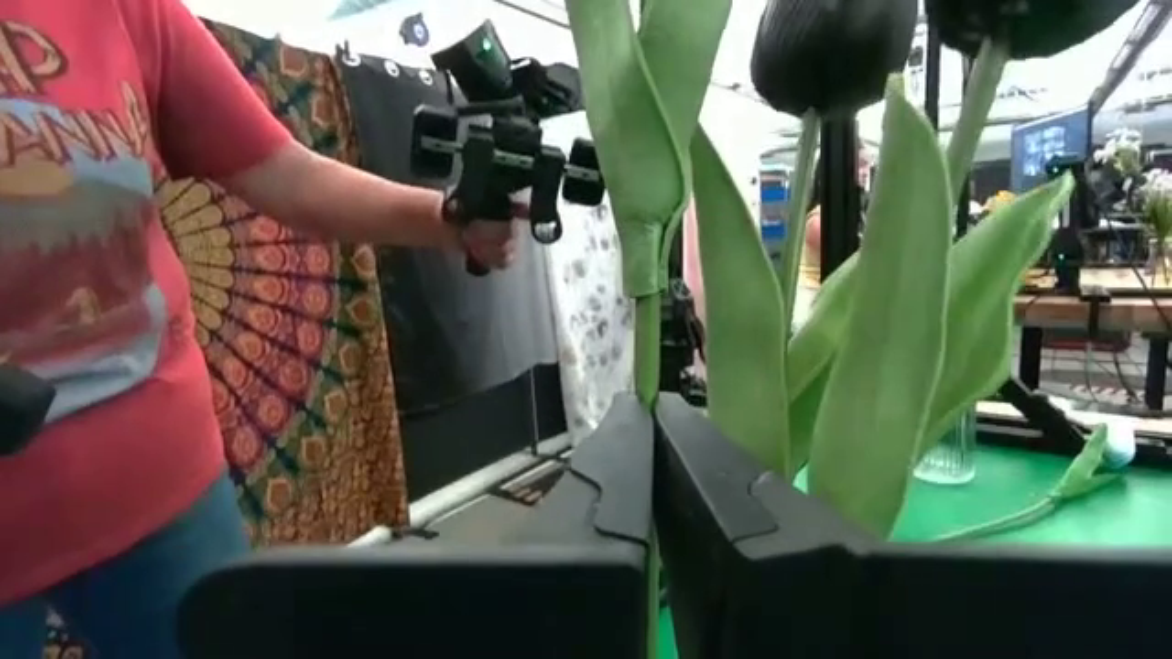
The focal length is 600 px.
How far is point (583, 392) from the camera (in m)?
3.105
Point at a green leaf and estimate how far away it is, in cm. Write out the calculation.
Position in the image: (746, 326)
Opposite edges: (707, 303), (780, 298)
Span in pixels = sqrt((780 - 707)^2 + (303 - 298)^2) = 73 px
True span: about 1.5 cm
Distance from the camera = focal length * true span / span in pixels = 600 * 1.5 / 73 = 12.3 cm
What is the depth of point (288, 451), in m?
1.905
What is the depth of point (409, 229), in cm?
71.0
